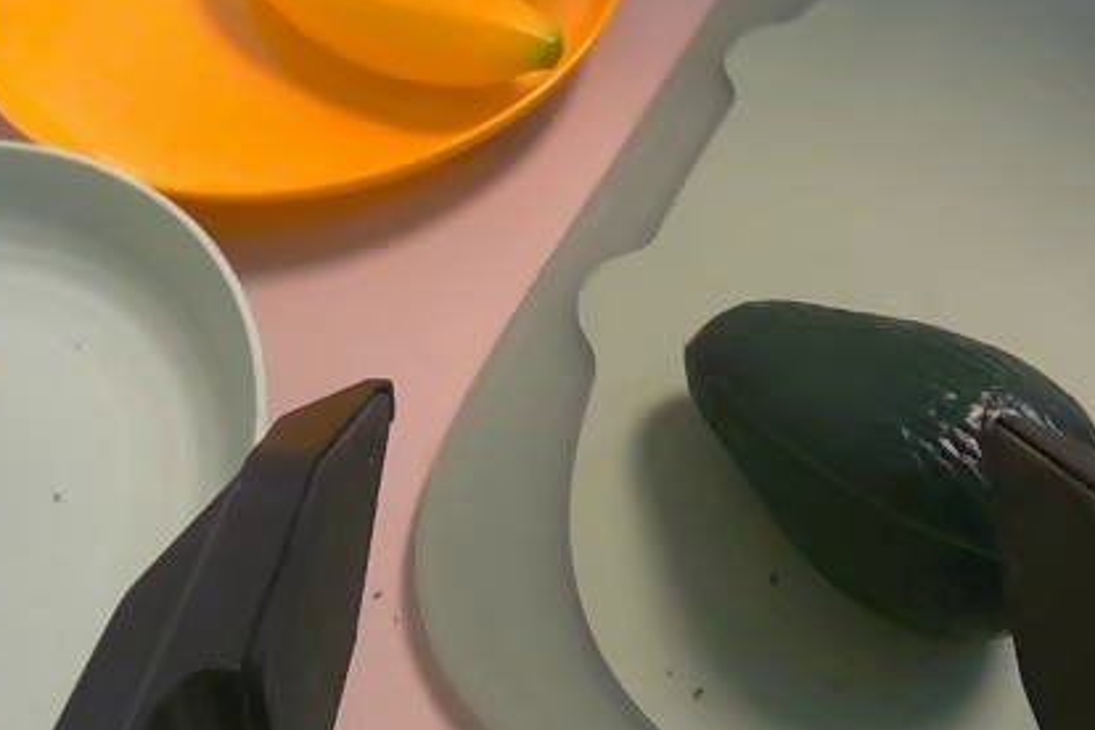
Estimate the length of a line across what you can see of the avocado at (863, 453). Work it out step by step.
Real span ~ 5.0 cm
Opposite edges: (809, 558), (930, 326)
Span in the image = sqrt((930 - 809)**2 + (558 - 326)**2) = 262 px
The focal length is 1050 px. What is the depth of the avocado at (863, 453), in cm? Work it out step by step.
Depth = focal length * real span / span in the image = 1050 * 5.0 / 262 = 20.0 cm
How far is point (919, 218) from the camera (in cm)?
28.3
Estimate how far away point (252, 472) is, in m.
0.102
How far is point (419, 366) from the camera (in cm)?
26.5
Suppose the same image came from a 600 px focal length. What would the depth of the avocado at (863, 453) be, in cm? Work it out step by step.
Depth = focal length * real span / span in the image = 600 * 5.0 / 262 = 11.5 cm
